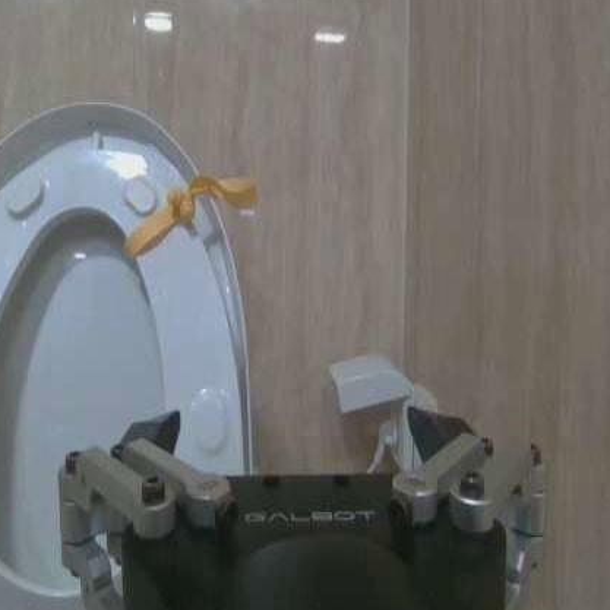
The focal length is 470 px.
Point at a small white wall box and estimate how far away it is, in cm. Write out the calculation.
Position in the image: (369, 381)
Opposite edges: (336, 388), (402, 373)
Size in pixels = √((402 - 336)² + (388 - 373)²) = 68 px
Physical size ≈ 10.7 cm
Depth = focal length × physical size / size in pixels = 470 × 10.7 / 68 = 74.0 cm
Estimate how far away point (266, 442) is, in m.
0.830
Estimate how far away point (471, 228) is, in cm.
61.1
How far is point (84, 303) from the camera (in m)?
0.550
